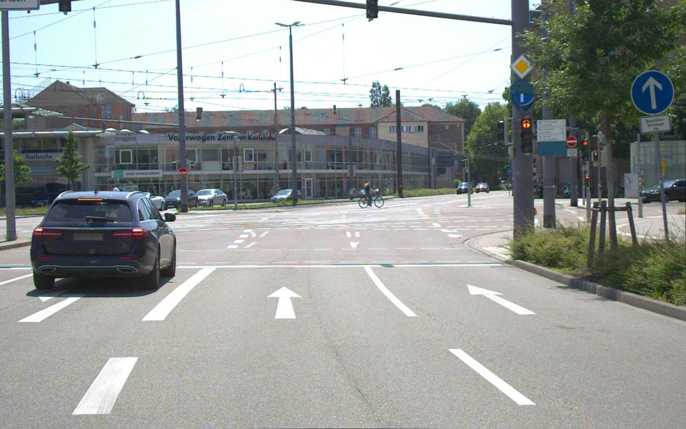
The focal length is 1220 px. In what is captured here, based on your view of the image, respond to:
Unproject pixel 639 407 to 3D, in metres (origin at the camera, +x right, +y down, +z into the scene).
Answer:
(2.11, 1.38, 8.64)

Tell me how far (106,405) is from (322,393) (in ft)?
5.33

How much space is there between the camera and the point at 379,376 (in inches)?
397

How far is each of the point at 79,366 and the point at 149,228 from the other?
24.4ft

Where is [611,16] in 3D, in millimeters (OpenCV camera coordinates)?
(4404, -3117, 19886)

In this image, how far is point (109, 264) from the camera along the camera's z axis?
1750 centimetres

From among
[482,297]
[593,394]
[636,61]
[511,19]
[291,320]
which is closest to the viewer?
[593,394]

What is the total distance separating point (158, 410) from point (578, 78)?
13686mm

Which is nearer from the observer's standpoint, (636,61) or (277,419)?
(277,419)

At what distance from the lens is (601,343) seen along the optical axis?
12.0 metres

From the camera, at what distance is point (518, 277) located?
21553 mm

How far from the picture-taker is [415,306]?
1598 cm

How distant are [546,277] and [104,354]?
462 inches

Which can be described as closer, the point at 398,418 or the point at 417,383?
the point at 398,418

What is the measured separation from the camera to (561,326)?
1365 cm

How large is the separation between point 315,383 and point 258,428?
1806 mm

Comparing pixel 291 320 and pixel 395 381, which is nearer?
pixel 395 381

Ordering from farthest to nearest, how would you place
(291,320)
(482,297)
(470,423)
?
(482,297), (291,320), (470,423)

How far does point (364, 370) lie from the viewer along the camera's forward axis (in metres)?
10.4

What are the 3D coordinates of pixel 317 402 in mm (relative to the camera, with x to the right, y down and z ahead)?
(-170, 1361, 8724)

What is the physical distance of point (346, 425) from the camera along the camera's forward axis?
801cm

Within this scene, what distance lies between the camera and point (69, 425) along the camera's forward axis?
7.97 meters

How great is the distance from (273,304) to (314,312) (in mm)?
1094
